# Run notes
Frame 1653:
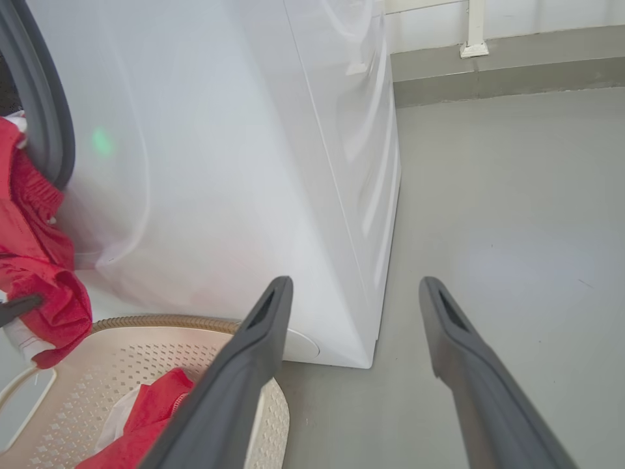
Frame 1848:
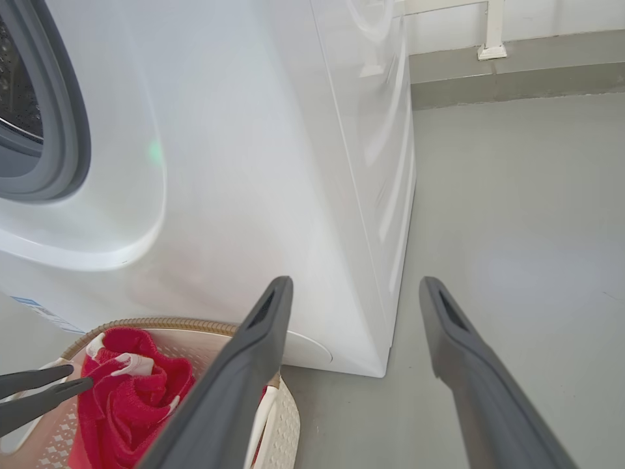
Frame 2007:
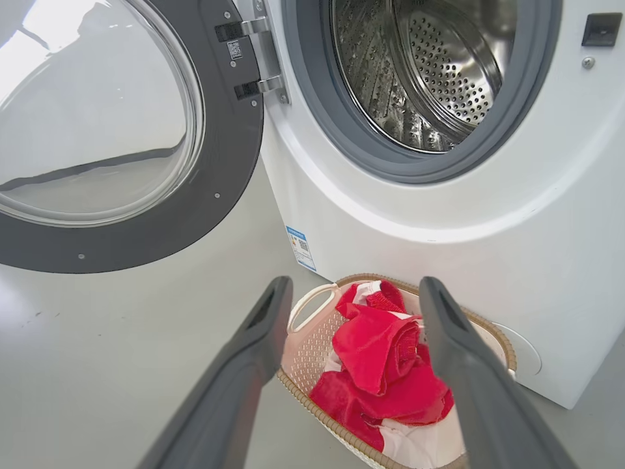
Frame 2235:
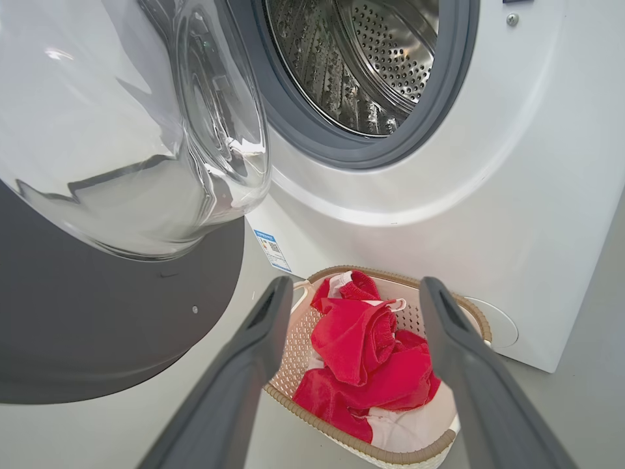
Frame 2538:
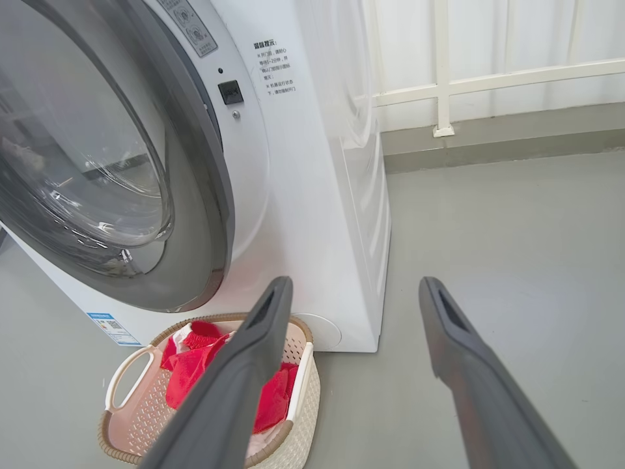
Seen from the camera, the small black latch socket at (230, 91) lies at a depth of 37.6 centimetres.
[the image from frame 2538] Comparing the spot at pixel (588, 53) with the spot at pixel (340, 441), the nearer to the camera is the spot at pixel (340, 441).
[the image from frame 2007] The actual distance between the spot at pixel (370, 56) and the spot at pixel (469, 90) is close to 22.7 centimetres.
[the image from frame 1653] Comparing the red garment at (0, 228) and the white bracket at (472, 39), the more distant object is the white bracket.
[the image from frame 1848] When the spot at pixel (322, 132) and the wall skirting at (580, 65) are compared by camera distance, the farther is the wall skirting at (580, 65).
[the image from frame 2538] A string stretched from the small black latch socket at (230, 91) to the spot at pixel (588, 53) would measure 130.1 centimetres.
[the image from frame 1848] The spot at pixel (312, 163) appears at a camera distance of 18.9 centimetres.
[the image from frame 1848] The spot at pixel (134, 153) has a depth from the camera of 24.9 centimetres.
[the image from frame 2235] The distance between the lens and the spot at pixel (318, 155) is 48.6 centimetres.
